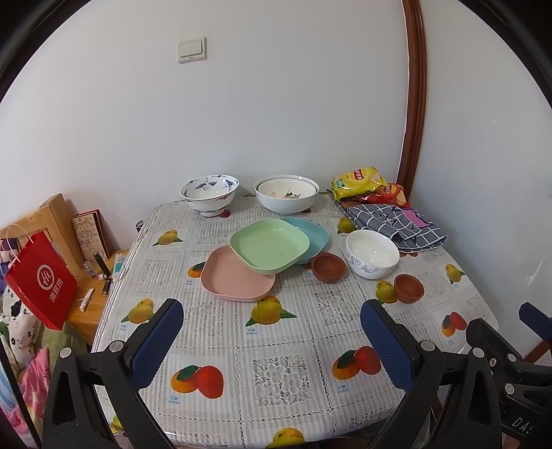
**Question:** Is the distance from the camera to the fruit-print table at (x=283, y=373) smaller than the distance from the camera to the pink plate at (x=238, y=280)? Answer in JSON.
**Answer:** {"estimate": true}

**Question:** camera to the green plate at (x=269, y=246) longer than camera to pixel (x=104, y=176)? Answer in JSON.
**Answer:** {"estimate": false}

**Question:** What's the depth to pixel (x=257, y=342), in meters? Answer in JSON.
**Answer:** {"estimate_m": 0.308}

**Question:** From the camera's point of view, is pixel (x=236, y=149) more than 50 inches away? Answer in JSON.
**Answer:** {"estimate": false}

